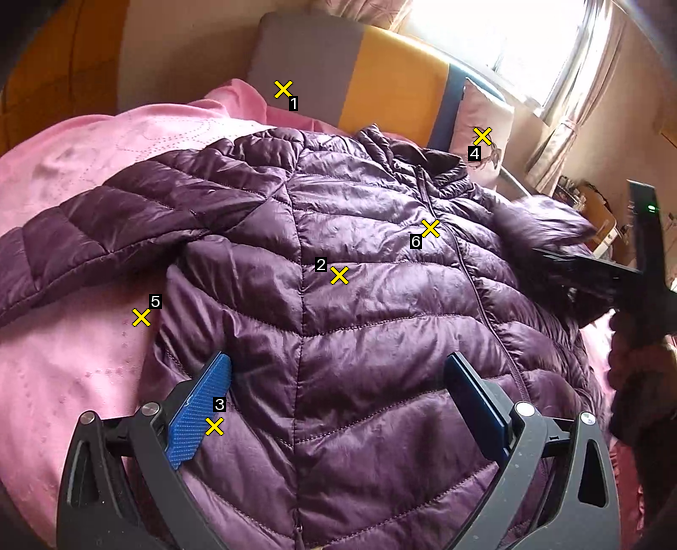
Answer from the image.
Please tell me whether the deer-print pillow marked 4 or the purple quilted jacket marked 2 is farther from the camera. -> When the deer-print pillow marked 4 and the purple quilted jacket marked 2 are compared by camera distance, the farther is the deer-print pillow.
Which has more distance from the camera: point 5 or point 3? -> Between point 3 and point 5, the greater distance from the camera belongs to point 5.
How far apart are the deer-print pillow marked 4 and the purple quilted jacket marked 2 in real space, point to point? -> As the crow flies, the deer-print pillow marked 4 to the purple quilted jacket marked 2 is 1063 millimetres.
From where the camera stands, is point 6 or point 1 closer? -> Of point 6 and point 1, the one in front from the camera's view is point 6.
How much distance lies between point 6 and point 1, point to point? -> From point 6 to point 1 it is 849 millimetres.
